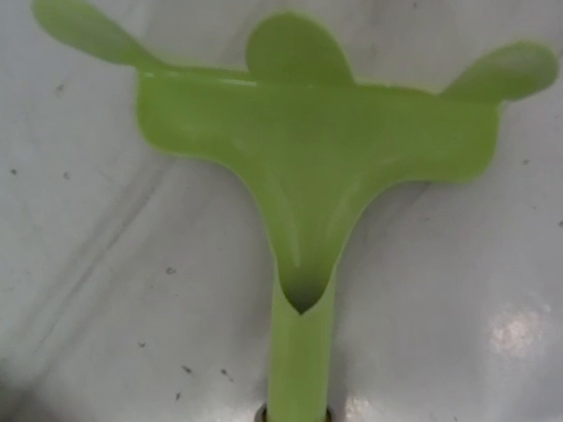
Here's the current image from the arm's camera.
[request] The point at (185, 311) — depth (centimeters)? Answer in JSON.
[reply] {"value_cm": 10.9}
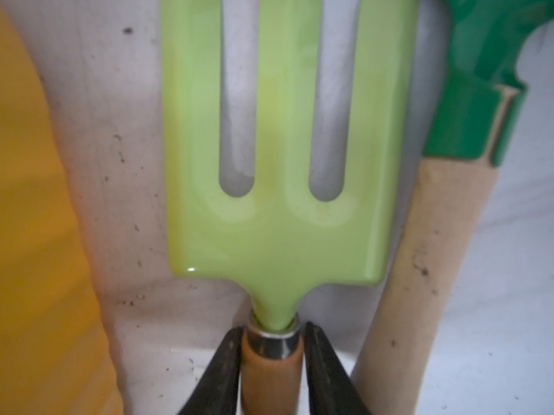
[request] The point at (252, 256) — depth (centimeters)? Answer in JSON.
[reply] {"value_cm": 6.9}
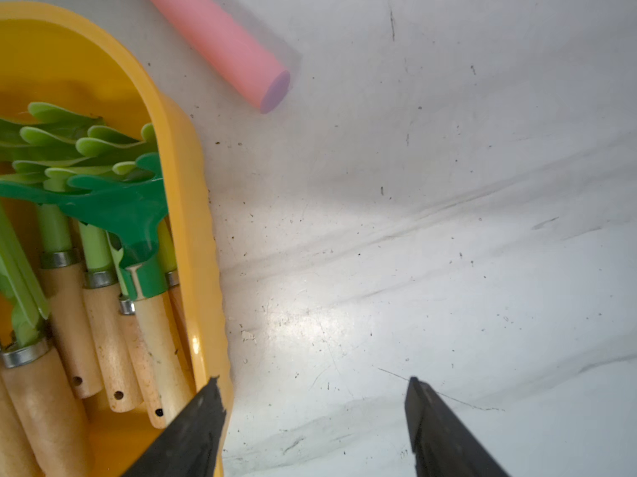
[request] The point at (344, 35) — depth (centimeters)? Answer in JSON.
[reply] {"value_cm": 15.9}
